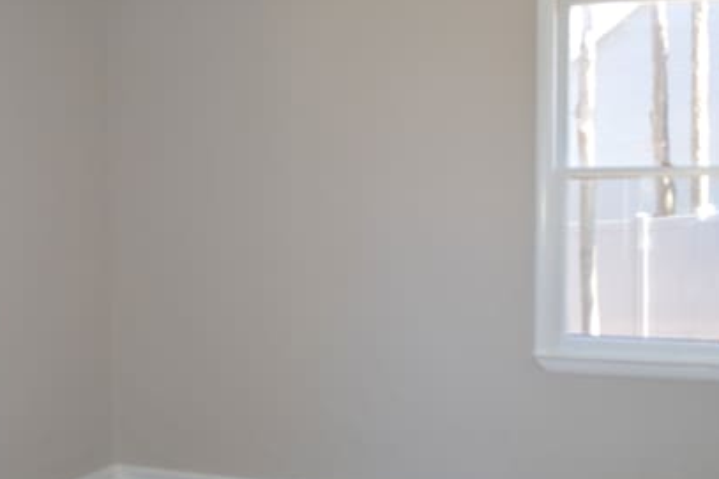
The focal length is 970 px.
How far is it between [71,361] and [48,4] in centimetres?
163

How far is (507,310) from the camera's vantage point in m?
4.16

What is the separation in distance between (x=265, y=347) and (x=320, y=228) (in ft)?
2.03

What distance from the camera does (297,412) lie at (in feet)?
14.7

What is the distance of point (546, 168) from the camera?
4.08 metres

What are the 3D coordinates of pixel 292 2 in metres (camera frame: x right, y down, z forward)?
(-0.31, -1.07, 4.46)

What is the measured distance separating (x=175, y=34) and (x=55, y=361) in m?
1.65

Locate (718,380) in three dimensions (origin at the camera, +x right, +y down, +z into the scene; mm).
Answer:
(1401, 556, 3901)

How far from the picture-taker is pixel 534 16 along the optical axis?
4.10 metres

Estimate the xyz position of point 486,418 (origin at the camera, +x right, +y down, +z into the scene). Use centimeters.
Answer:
(54, 77, 419)

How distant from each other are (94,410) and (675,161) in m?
2.87

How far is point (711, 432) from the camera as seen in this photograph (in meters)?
3.92

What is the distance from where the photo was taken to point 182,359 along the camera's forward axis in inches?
184

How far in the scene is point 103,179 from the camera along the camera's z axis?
4.72m

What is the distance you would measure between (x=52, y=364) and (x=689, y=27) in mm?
3066

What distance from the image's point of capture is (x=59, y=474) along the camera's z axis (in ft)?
14.3

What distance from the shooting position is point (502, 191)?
415 cm

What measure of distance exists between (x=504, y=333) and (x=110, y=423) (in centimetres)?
202
